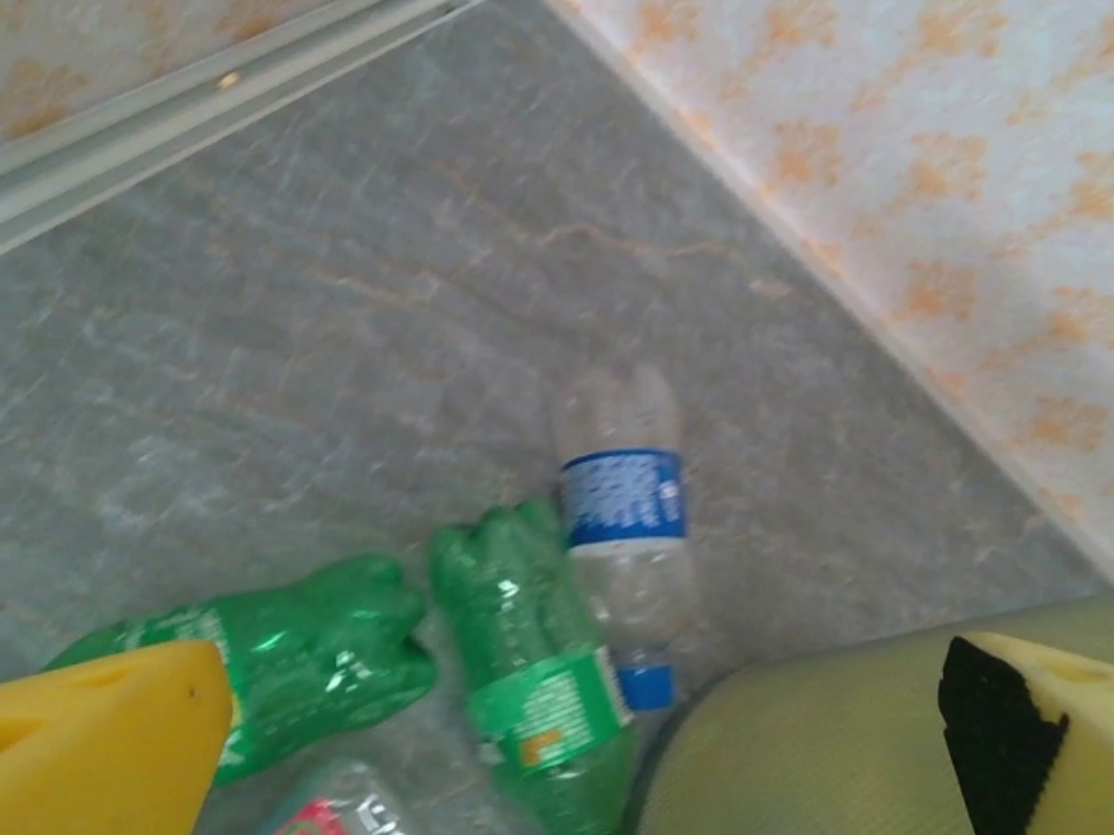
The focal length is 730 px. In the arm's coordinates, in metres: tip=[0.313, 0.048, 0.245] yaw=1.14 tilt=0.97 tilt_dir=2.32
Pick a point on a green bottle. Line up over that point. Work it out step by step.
Green bottle: pixel (322, 654)
Spot straight below the gripper: (314, 708)
Gap right in the image ≈ 0.000 m
Gap up in the image ≈ 0.017 m
Image right, in the arm's axes = (cos(yaw), sin(yaw)) = (cos(1.14), sin(1.14)) = (0.418, 0.909)
Image up, in the arm's axes = (-sin(yaw), cos(yaw)) = (-0.909, 0.418)
Move = gap right · image right + gap up · image up = 0.000 · (0.418, 0.909) + 0.017 · (-0.909, 0.418) = (-0.015, 0.007) m
Target = tip + move = (0.313, 0.048) + (-0.015, 0.007) = (0.298, 0.055) m
Length of the move = √((-0.015)² + 0.007²) = 0.017 m
Lined up before moving (within 0.02 m)? 0.017 < 0.02, so yes
